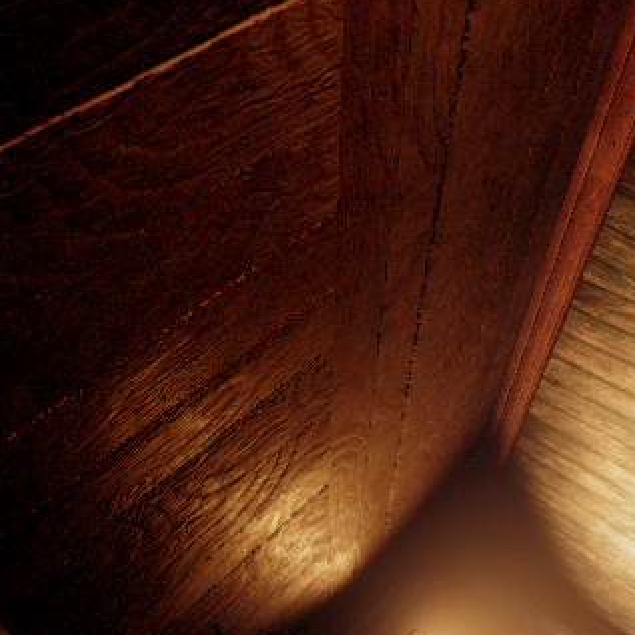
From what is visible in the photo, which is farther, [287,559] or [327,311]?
[287,559]

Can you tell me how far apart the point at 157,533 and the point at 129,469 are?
0.43 m

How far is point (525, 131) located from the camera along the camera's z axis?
3050 millimetres

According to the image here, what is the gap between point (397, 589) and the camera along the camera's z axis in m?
5.47

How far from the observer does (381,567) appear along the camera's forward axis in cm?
490

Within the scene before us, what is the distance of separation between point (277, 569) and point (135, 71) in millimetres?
2675

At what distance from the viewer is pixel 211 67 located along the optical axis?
5.16ft

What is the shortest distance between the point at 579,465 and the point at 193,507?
3373mm

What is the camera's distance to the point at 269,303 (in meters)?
2.16

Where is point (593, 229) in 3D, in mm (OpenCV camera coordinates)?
(1405, -413, 3808)

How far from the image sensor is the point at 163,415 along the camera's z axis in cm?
197

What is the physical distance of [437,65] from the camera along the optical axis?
2.30 metres

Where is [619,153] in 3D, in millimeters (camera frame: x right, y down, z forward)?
(1389, -728, 3536)

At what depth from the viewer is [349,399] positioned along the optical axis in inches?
117

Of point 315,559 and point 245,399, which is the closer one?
point 245,399

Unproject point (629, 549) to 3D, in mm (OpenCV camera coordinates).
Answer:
(2238, 1721, 4875)

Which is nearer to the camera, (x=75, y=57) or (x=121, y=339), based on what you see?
(x=75, y=57)

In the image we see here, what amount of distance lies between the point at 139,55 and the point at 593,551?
5071 millimetres

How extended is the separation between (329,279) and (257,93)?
0.80m

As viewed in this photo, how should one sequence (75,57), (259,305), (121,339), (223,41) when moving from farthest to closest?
(259,305)
(121,339)
(223,41)
(75,57)

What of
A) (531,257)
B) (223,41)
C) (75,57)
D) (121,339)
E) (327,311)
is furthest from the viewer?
(531,257)

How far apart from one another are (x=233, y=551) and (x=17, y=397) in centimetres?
163

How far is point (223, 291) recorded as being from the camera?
6.39ft
